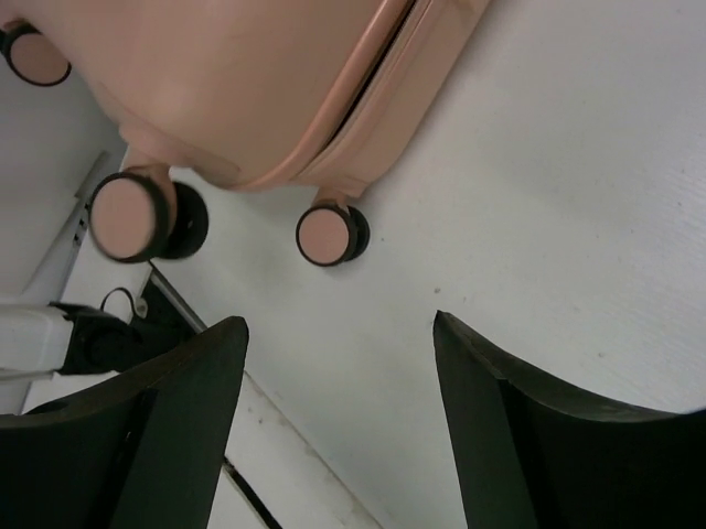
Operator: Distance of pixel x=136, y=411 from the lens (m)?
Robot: 0.076
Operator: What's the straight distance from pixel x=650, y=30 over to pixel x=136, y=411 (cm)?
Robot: 37.3
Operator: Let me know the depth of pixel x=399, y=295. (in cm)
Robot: 38.9
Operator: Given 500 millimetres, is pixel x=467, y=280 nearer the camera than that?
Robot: yep
